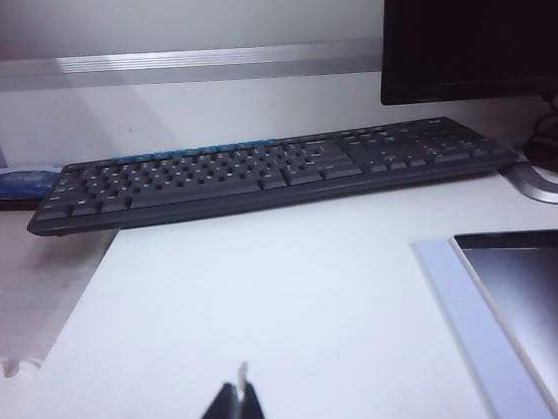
- At which pixel can you see a black keyboard, and how far away, in millimeters?
- (276, 172), 409 mm
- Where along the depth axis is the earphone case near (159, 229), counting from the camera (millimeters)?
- I can't spot any earphone case.
- Let me know the depth of the surface at (134, 287). Give it in millimeters.
- 310 mm
- Tell me which of the surface at (355, 122) and the surface at (532, 180) is more distant from the lens.
- The surface at (355, 122)
